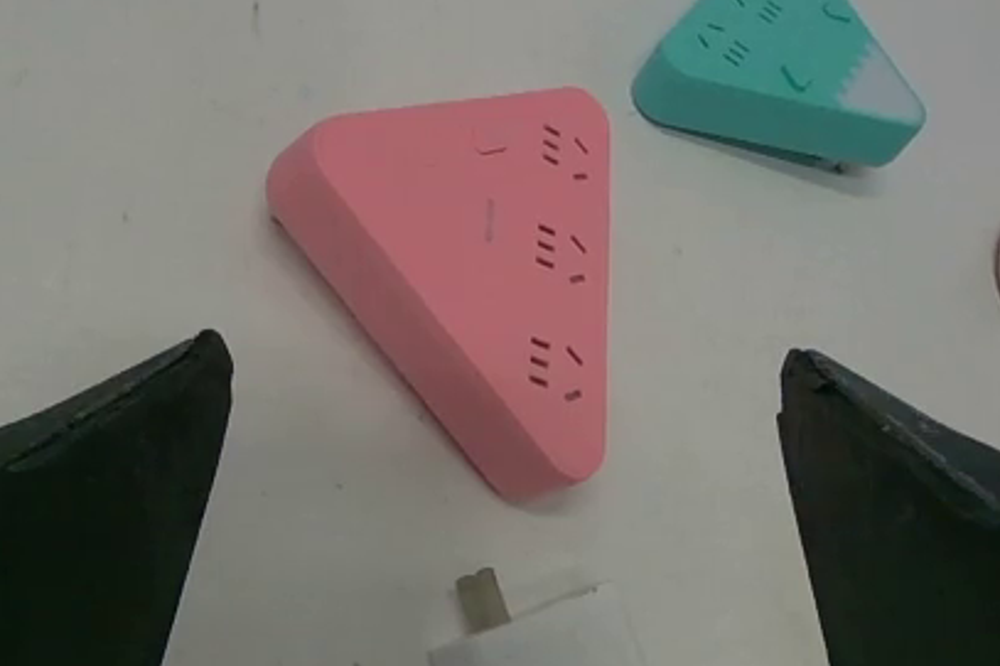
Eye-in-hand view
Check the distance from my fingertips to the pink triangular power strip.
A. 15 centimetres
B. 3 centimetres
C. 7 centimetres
A
